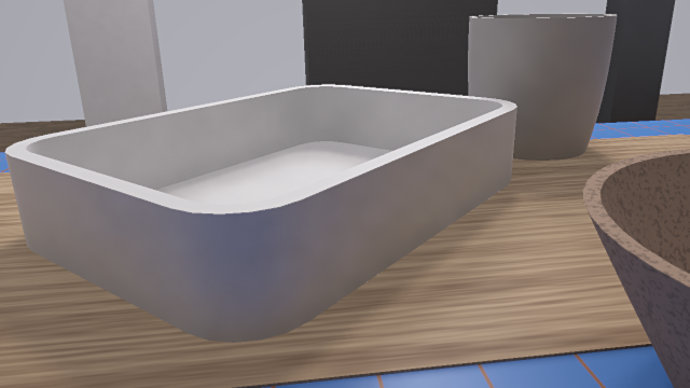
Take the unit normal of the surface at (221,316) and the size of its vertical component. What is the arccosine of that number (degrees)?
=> 90
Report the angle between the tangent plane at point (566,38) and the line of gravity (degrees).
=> 0
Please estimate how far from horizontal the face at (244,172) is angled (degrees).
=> 0
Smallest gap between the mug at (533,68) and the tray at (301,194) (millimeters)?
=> 21
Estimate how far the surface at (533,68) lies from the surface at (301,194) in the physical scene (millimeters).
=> 220
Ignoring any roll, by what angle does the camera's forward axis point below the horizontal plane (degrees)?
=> 19
